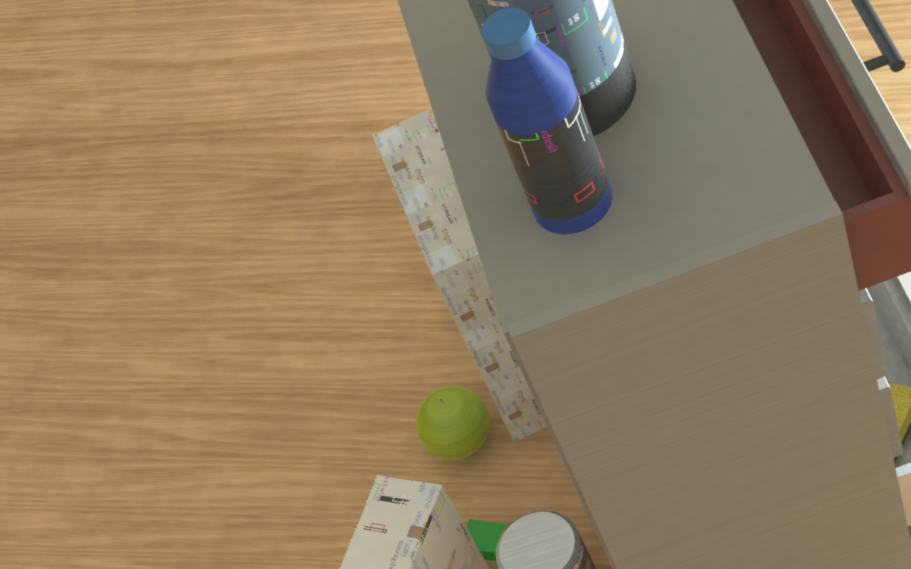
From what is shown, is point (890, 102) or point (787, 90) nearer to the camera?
point (787, 90)

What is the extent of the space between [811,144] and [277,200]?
2.854ft

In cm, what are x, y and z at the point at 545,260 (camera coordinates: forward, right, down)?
(120.1, 5.8, -1.5)

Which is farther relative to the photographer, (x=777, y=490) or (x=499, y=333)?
(x=499, y=333)

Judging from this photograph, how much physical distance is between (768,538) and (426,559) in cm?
30.2

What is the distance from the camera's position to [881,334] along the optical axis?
1592 mm

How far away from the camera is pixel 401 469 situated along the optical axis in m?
1.801

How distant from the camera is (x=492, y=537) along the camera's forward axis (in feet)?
5.587

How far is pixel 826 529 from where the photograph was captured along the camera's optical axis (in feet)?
4.661

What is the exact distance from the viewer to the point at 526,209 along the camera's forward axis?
4.043 feet

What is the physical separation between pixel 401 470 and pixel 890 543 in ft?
1.712

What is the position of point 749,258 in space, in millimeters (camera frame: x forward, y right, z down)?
(1165, 183, -16)

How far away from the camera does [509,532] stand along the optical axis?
5.218 feet

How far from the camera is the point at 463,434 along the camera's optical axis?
5.721 ft

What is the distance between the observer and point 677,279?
116.4 cm

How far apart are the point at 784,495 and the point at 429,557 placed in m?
0.334

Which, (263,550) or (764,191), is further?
(263,550)
